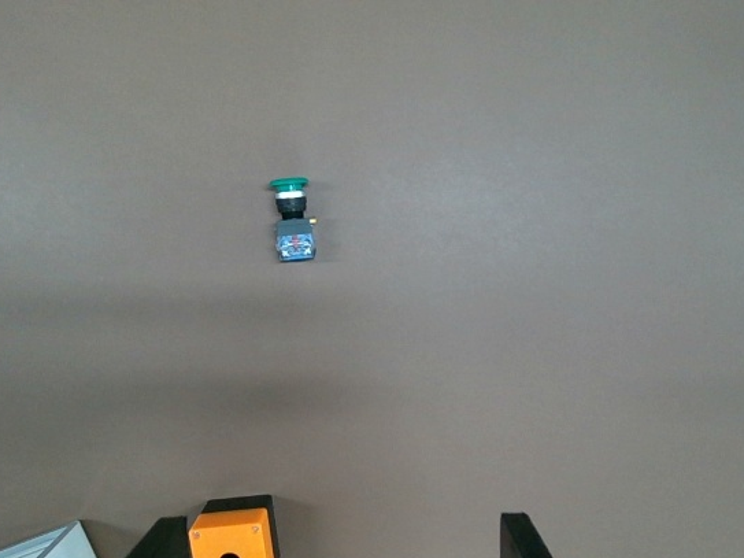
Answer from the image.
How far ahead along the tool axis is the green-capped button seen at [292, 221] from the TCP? Estimated 359 millimetres.
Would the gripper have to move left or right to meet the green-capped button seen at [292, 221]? Left, judging by the image.
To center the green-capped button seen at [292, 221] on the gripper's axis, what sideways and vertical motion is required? You'd move 69 millimetres to the left and 124 millimetres up.
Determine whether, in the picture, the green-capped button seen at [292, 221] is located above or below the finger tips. The green-capped button seen at [292, 221] appears above the finger tips in the picture.
